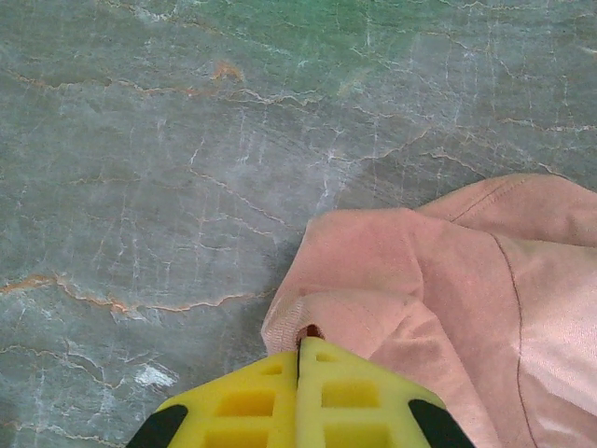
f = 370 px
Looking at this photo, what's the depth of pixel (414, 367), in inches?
Around 7.4 inches.
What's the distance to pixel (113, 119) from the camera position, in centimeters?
Somewhere near 21.3 centimeters.
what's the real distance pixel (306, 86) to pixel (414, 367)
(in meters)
It comes to 0.167 meters.
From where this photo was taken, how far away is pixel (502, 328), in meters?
I'd say 0.185 meters.
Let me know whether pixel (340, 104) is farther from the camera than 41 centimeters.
No
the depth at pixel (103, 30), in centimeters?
Looks like 21.9 centimeters.
